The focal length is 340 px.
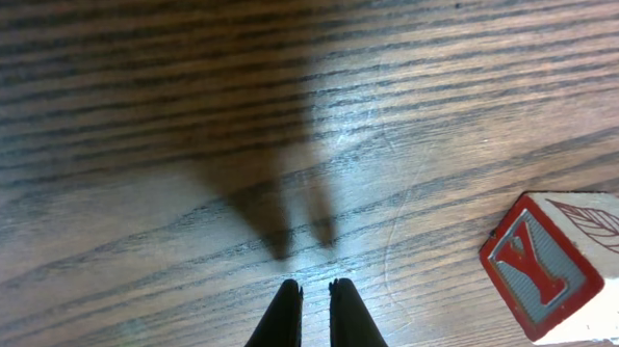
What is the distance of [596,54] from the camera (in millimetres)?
68

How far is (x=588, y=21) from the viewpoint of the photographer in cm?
6.3

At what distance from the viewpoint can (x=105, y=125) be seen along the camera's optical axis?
63 mm

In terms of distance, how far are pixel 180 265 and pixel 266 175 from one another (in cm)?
3.9

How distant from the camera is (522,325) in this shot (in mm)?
91

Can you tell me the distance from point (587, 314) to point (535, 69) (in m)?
0.059

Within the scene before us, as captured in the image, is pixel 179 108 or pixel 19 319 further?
pixel 19 319

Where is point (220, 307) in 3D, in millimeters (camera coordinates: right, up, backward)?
(-29, -43, -109)

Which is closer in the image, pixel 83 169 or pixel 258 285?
pixel 83 169

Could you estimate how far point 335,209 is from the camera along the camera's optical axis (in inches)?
3.42

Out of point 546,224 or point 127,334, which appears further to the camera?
point 127,334

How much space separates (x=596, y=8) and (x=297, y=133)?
0.198 ft

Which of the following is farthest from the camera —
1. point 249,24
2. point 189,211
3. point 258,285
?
point 258,285

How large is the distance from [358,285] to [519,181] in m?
0.058

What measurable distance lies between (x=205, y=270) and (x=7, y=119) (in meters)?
0.057

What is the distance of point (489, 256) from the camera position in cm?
10.4

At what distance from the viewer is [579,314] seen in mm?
78

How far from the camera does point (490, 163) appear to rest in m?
0.084

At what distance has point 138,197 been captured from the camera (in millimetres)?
75

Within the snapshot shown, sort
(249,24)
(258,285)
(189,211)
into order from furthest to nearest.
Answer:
1. (258,285)
2. (189,211)
3. (249,24)

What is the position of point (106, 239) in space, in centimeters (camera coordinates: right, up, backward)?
(-4.9, -1.6, -8.2)

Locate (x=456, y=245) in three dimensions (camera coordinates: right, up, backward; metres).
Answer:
(0.046, -0.023, -0.106)
